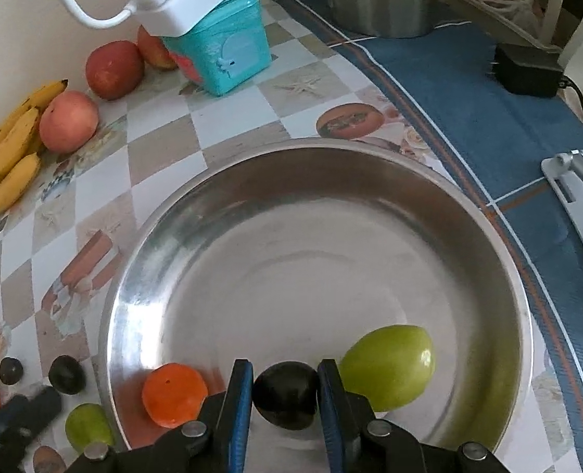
Prompt: How far off is the spot at pixel x=395, y=360 from whoever took this picture?
A: 76 mm
B: 126 mm
Response: B

Prompt: What's the as-the-crow-flies distance from the spot at pixel x=148, y=344 to the spot at pixel x=140, y=45?
A: 324 mm
B: 200 mm
Response: A

Prompt: whats closer to the camera the spot at pixel x=140, y=45 or the spot at pixel x=289, y=401
A: the spot at pixel x=289, y=401
B: the spot at pixel x=140, y=45
Response: A

Prompt: For this image, determine the depth of the spot at pixel x=148, y=344.
A: 176 mm
B: 334 mm
C: 633 mm
Response: A

Prompt: closer one? the spot at pixel x=321, y=56 / the spot at pixel x=177, y=205
A: the spot at pixel x=177, y=205
B: the spot at pixel x=321, y=56
Response: A

Prompt: how far is it the spot at pixel x=395, y=360 to the spot at pixel x=321, y=56
A: 1320 mm
B: 2861 mm
C: 281 mm
D: 609 mm
Response: C

